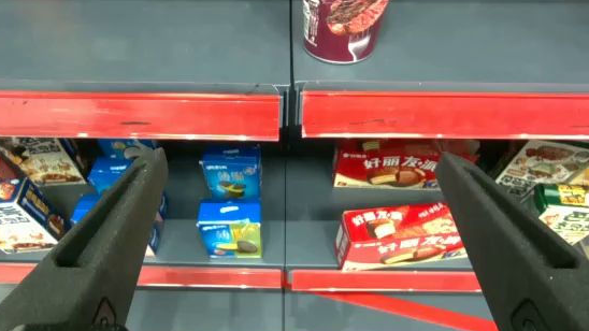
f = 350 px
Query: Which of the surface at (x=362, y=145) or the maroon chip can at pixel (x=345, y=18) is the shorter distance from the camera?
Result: the maroon chip can at pixel (x=345, y=18)
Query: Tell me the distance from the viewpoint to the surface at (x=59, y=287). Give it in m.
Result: approximately 0.066m
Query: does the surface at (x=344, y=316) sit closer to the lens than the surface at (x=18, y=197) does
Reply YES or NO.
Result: NO
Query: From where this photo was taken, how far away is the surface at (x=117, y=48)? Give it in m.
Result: approximately 0.346m
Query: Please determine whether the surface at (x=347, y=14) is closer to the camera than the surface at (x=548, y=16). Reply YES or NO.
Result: YES
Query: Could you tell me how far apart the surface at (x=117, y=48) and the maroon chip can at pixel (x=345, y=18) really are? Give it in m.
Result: approximately 0.229m
